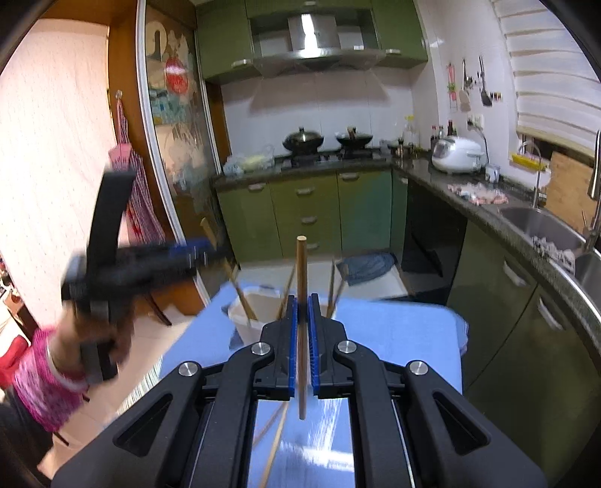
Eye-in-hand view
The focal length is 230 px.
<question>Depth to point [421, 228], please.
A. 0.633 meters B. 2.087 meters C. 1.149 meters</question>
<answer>C.</answer>
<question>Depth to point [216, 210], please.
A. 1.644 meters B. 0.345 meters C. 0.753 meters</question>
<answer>A.</answer>
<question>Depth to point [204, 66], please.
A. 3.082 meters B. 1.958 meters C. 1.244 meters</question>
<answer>C.</answer>
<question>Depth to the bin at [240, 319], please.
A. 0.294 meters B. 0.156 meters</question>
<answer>A.</answer>
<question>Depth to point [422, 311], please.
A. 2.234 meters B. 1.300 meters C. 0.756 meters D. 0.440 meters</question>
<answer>D.</answer>
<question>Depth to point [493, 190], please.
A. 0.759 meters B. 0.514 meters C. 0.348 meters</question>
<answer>A.</answer>
